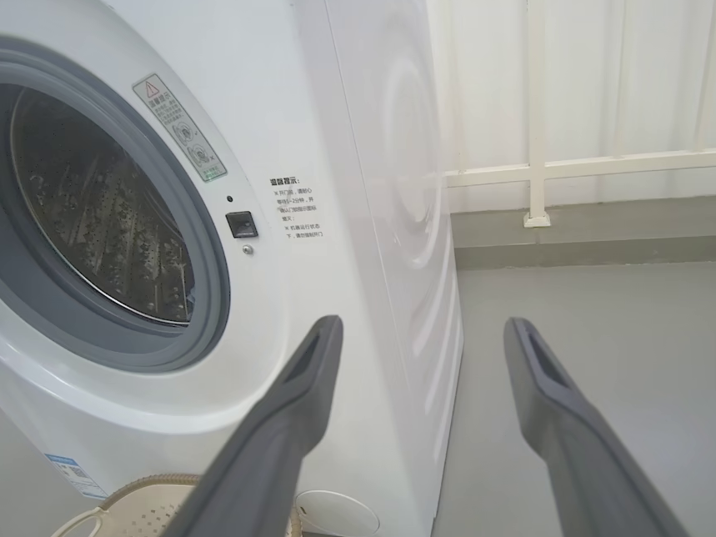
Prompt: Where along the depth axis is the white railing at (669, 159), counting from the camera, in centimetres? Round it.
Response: 98 centimetres.

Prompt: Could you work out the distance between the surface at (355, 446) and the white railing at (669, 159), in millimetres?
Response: 1099 millimetres.

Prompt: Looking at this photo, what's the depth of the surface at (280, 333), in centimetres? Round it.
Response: 39 centimetres.

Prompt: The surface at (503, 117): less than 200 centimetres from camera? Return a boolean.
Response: True

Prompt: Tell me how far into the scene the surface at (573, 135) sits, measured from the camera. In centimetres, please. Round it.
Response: 107 centimetres.

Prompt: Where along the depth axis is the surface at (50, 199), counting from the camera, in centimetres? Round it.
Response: 56 centimetres.

